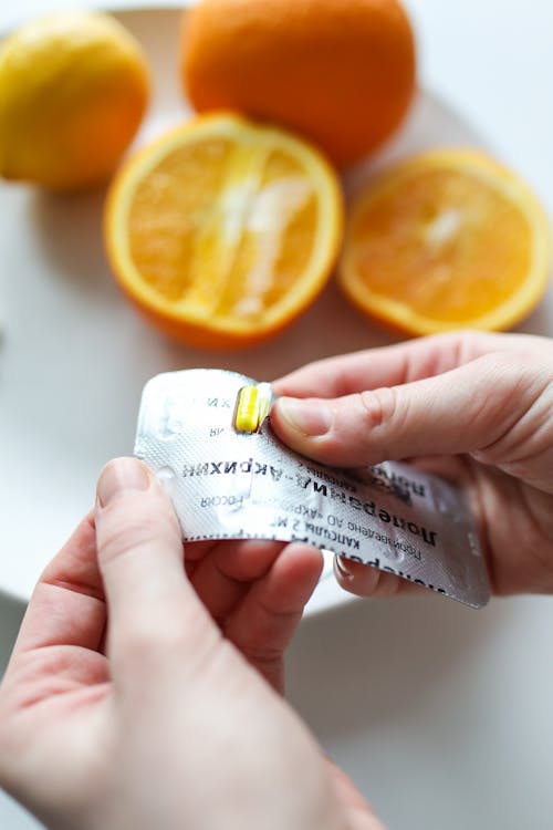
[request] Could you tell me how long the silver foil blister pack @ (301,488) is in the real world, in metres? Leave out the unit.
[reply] 0.088
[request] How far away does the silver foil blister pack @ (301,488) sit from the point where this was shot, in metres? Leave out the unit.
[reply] 0.283
